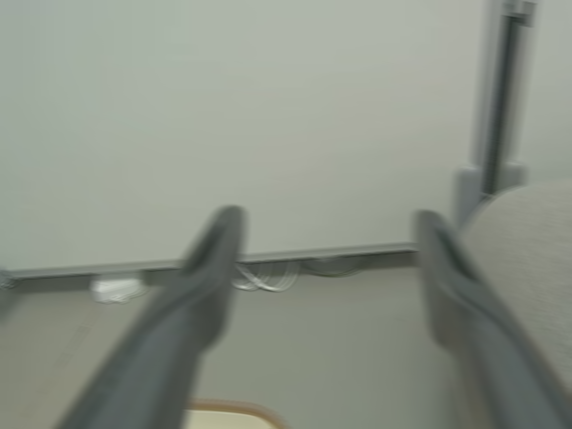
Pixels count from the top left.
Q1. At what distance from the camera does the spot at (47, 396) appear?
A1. 738 mm

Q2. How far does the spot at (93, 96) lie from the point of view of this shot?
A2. 695 mm

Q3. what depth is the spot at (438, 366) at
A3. 663 mm

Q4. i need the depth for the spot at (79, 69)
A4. 674 mm

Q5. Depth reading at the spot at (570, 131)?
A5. 657 mm

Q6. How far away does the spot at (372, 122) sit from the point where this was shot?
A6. 680 mm

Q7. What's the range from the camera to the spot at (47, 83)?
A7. 689 mm

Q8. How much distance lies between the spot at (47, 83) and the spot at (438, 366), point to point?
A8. 759 mm

